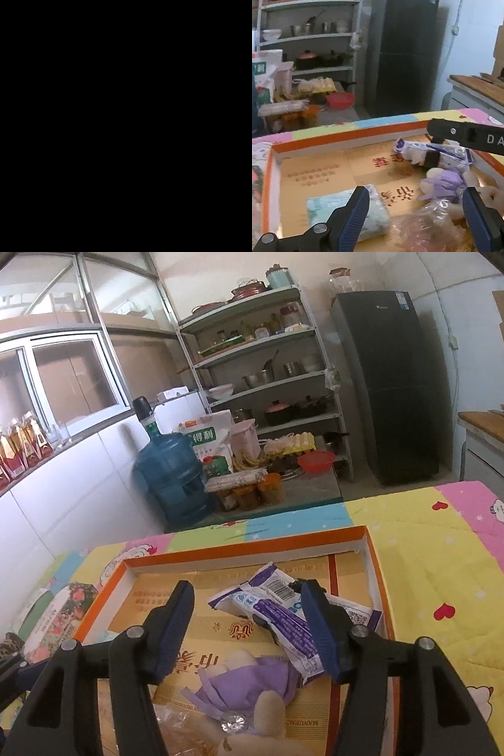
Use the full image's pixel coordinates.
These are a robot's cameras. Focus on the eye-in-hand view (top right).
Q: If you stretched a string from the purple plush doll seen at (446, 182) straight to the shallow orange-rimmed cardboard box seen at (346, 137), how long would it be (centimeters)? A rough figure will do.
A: 16 cm.
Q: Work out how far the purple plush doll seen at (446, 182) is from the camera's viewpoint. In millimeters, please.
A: 190 mm.
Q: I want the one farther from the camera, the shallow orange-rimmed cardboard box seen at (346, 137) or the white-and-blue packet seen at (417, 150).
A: The shallow orange-rimmed cardboard box.
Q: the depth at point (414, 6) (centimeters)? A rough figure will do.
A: 156 cm.
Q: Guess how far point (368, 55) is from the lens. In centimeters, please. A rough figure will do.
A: 207 cm.
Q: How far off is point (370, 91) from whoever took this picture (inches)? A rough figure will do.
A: 82 in.
